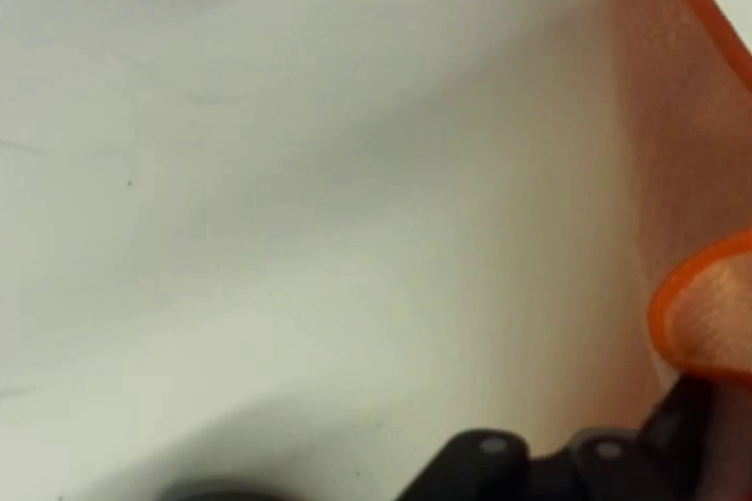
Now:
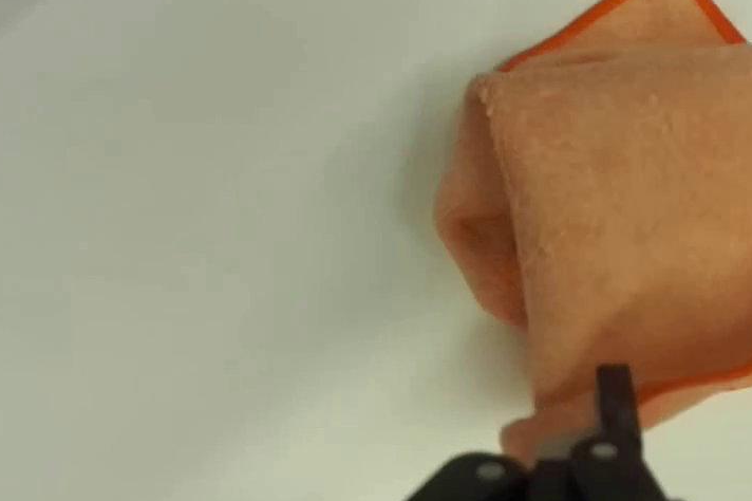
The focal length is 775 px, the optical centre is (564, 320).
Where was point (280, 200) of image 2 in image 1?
[472, 147]
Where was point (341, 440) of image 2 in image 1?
[461, 348]
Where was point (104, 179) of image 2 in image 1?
[345, 96]
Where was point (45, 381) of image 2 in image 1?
[252, 241]
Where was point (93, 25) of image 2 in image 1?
out of view
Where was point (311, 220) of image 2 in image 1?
[490, 169]
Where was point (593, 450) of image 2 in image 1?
on the gripper
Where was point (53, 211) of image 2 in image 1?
[299, 111]
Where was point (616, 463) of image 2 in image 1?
on the gripper
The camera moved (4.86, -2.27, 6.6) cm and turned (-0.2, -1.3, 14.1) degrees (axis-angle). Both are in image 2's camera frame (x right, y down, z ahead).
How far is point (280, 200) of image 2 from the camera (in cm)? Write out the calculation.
Same point in image 1: (472, 147)
Lens distortion: small
Without the rotation = (472, 147) rotated by (0.2, 1.3, -14.1) degrees = (450, 170)
Shift in x = 450 − 280 = 170 px
Pixels from centre = 450 − 564 = -114 px
Depth = (focal length × move right − pixels from centre × move ahead) / shift = (775 × 4.86 − (-114) × 6.6) / 170 = (3766.5 − (-752.4)) / 170 = 4518.9 / 170 = 26.6 cm
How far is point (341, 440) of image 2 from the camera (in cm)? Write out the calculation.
Same point in image 1: (461, 348)
Lens distortion: small
Without the rotation = (461, 348) rotated by (0.2, 1.3, -14.1) degrees = (488, 367)
Shift in x = 488 − 341 = 147 px
Pixels from centre = 488 − 564 = -76 px
Depth = (focal length × move right − pixels from centre × move ahead) / shift = (775 × 4.86 − (-76) × 6.6) / 147 = (3766.5 − (-501.6)) / 147 = 4268.1 / 147 = 29.0 cm
